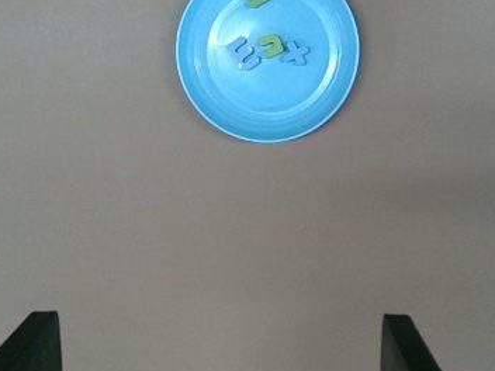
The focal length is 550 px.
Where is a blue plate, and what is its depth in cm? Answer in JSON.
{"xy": [224, 92], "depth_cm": 61.8}
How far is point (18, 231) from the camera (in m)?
0.668
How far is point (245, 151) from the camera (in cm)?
63.3
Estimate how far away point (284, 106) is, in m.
0.615
